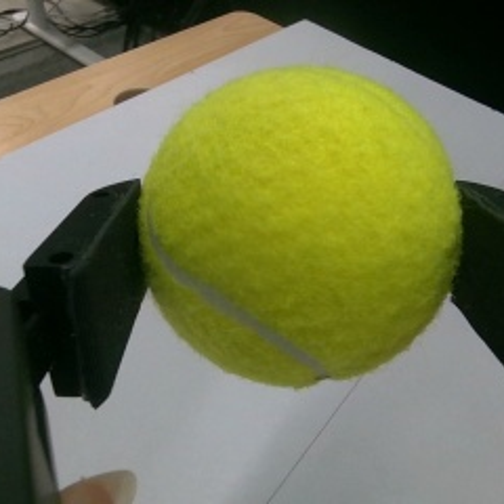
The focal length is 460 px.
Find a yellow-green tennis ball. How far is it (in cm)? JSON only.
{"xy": [301, 213], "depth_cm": 6.5}
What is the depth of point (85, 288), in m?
0.073
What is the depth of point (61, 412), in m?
0.227
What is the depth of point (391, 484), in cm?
22.5
